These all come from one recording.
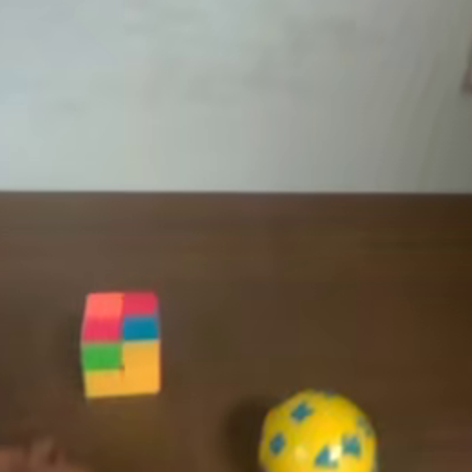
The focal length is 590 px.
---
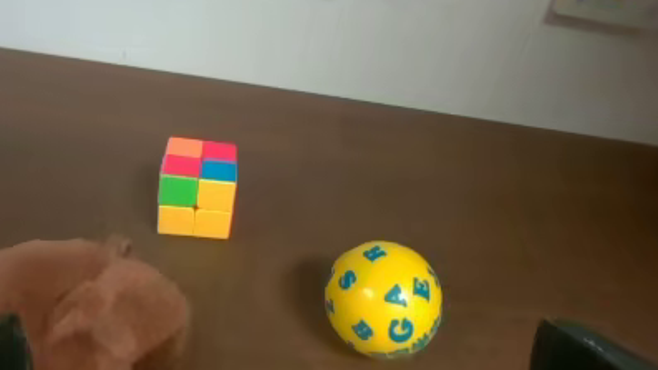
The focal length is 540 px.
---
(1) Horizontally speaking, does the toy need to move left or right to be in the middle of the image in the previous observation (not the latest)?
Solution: left
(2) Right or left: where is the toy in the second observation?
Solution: left
